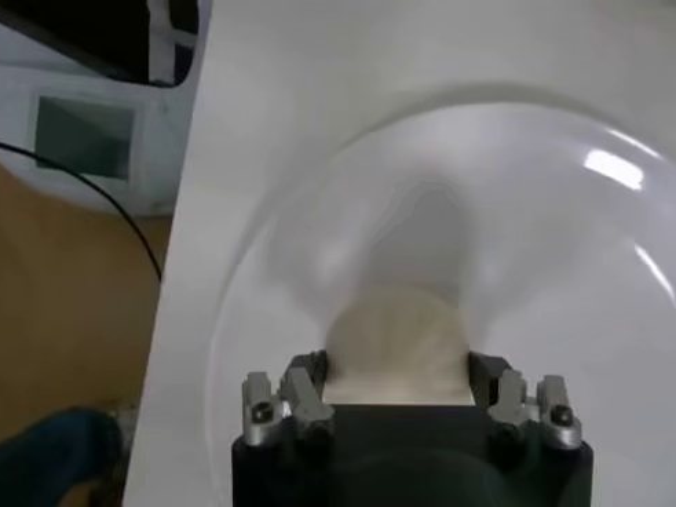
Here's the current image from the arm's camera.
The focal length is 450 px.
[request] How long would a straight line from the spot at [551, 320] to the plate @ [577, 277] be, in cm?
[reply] ~2.9 centimetres
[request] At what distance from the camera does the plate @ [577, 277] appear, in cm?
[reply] ~25.1 centimetres
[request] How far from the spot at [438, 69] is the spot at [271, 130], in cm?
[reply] ~10.6 centimetres
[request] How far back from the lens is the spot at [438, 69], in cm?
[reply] ~26.7 centimetres
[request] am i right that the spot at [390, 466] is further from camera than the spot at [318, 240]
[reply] no
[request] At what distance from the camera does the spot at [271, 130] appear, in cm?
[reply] ~27.2 centimetres
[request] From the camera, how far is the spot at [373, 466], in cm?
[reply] ~13.5 centimetres
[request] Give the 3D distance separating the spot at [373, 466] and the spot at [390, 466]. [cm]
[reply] ~0.5 centimetres
